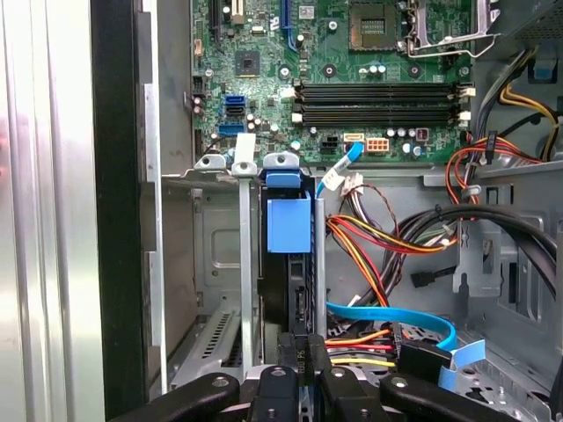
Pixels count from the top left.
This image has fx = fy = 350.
**Question:** Need the farther of the disk located at [289, 265] and the metal drive cage located at [215, 255] from the camera. Reply in plain English.
**Answer:** As for the disk located at [289, 265] and the metal drive cage located at [215, 255], the farther away is the metal drive cage.

**Question:** Need the closer of the spot at pixel [244, 369] and the spot at pixel [485, 127] to the camera. Reply in plain English.
**Answer:** From the camera's viewpoint, the closer of the spot at pixel [244, 369] and the spot at pixel [485, 127] is the spot at pixel [244, 369].

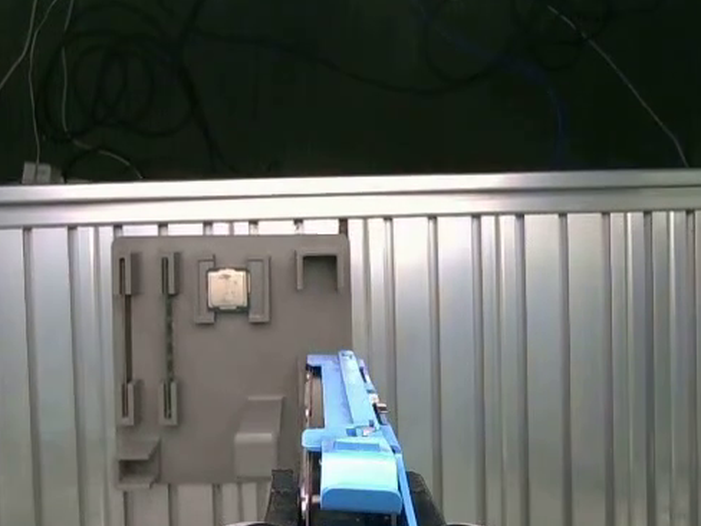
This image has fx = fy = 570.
**Question:** Need the farther of the spot at pixel [628, 525] and the spot at pixel [127, 89] from the camera. Reply in plain English.
**Answer:** As for the spot at pixel [628, 525] and the spot at pixel [127, 89], the farther away is the spot at pixel [127, 89].

**Question:** Need the closer of the spot at pixel [165, 65] and the grey fixture plate located at [233, 384] to the camera. Reply in plain English.
**Answer:** From the camera's viewpoint, the closer of the spot at pixel [165, 65] and the grey fixture plate located at [233, 384] is the grey fixture plate located at [233, 384].

